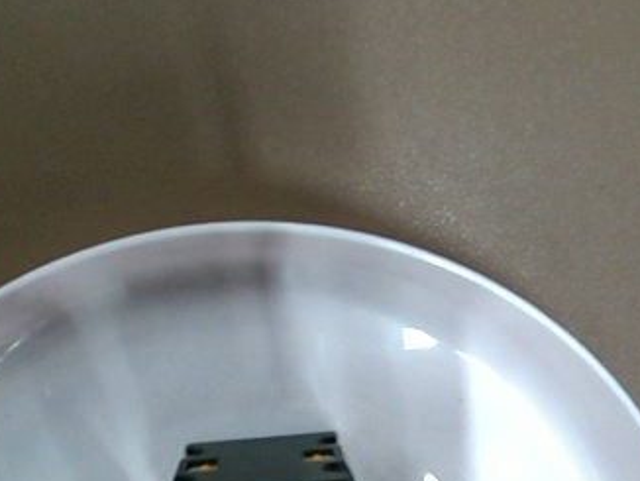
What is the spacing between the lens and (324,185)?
15.5cm

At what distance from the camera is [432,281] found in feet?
0.479

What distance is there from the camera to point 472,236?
0.518 feet

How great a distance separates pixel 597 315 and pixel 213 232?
0.084 m

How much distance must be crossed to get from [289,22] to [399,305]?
0.060 meters

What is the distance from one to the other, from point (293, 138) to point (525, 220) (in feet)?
0.167

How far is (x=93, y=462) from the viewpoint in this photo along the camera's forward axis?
0.156 meters

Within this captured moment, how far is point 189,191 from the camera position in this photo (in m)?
0.153

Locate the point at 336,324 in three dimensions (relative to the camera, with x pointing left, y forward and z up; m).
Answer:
(-0.003, 0.155, -0.017)

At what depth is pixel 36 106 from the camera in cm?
15.0

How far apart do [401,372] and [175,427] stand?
4.8cm

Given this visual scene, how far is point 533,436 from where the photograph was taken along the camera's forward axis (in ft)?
0.522

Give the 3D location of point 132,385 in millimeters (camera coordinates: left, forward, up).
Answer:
(38, 155, -30)

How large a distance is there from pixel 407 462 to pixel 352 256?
0.049 metres

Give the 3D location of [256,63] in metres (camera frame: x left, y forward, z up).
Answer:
(0.013, 0.151, 0.035)

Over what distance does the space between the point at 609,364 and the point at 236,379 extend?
80mm

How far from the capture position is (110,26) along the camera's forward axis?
14.9 centimetres

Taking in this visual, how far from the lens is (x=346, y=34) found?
0.498 feet
